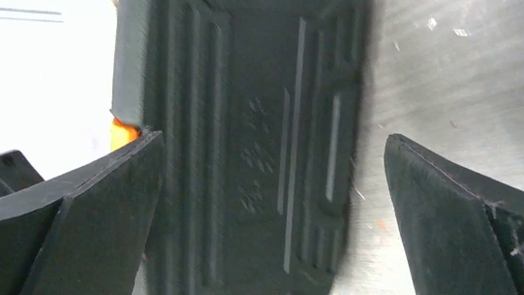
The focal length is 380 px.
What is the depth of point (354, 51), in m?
0.237
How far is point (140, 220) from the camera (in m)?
0.125
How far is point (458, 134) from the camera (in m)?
0.208
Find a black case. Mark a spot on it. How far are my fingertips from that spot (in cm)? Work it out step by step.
Where the fingertips would meet: at (273, 141), depth ~ 14.9 cm
Black case: at (241, 20), depth ~ 19.9 cm
Ahead = object depth - fingertip depth = 19.9 - 14.9 = 5.0 cm
Right of the fingertips ~ -1.7 cm
Down from the fingertips ~ -5.7 cm
Distance = sqrt(ahead**2 + right**2 + down**2) = sqrt(5.0**2 + (-1.7)**2 + (-5.7)**2) = 7.8 cm
